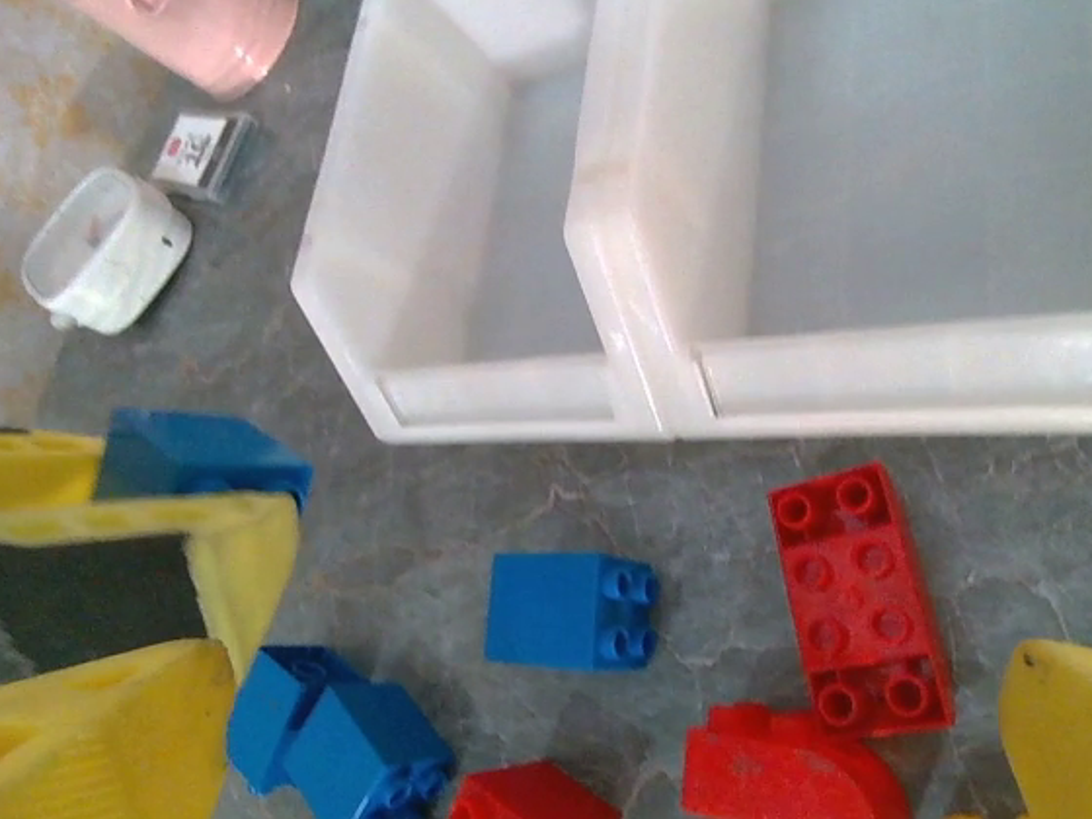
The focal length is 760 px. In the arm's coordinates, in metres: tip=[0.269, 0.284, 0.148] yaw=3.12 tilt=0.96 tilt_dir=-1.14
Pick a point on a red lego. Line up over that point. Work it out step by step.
Red lego: pixel (767, 773)
Where the gripper would land: (870, 682)
Error right in the picture ≈ -0.023 m
Error up in the picture ≈ -0.019 m
Picture right, in the arm's axes = (cos(yaw), sin(yaw)) = (cos(3.12), sin(3.12)) = (-1.000, 0.022)
Picture up, in the arm's axes = (-sin(yaw), cos(yaw)) = (-0.022, -1.000)
Move = error right × picture right + error up × picture up = -0.023 × (-1.000, 0.022) + (-0.019) × (-0.022, -1.000) = (0.023, 0.018) m
Target = tip + move = (0.269, 0.284) + (0.023, 0.018) = (0.292, 0.302) m
Distance to move = √(0.023² + 0.018²) = 0.029 m
Already lined up (within 0.02 m)? 0.029 ≥ 0.02, so no
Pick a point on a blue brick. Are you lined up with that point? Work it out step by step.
Blue brick: pixel (367, 759)
Where the gripper would land: (870, 682)
Error right in the picture ≈ -0.153 m
Error up in the picture ≈ -0.021 m
Picture right, in the arm's axes = (cos(yaw), sin(yaw)) = (cos(3.12), sin(3.12)) = (-1.000, 0.022)
Picture up, in the arm's axes = (-sin(yaw), cos(yaw)) = (-0.022, -1.000)
Move = error right × picture right + error up × picture up = -0.153 × (-1.000, 0.022) + (-0.021) × (-0.022, -1.000) = (0.153, 0.018) m
Target = tip + move = (0.269, 0.284) + (0.153, 0.018) = (0.422, 0.302) m
Distance to move = √(0.153² + 0.018²) = 0.154 m
Lined up (within 0.02 m)? 0.154 ≥ 0.02, so no
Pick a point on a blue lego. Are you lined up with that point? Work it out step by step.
Blue lego: pixel (562, 611)
Where the gripper would land: (870, 682)
Error right in the picture ≈ -0.080 m
Error up in the picture ≈ 0.020 m
Picture right, in the arm's axes = (cos(yaw), sin(yaw)) = (cos(3.12), sin(3.12)) = (-1.000, 0.022)
Picture up, in the arm's axes = (-sin(yaw), cos(yaw)) = (-0.022, -1.000)
Move = error right × picture right + error up × picture up = -0.080 × (-1.000, 0.022) + 0.020 × (-0.022, -1.000) = (0.080, -0.022) m
Target = tip + move = (0.269, 0.284) + (0.080, -0.022) = (0.349, 0.262) m
Distance to move = √(0.080² + (-0.022)²) = 0.083 m
Lined up (within 0.02 m)? 0.083 ≥ 0.02, so no
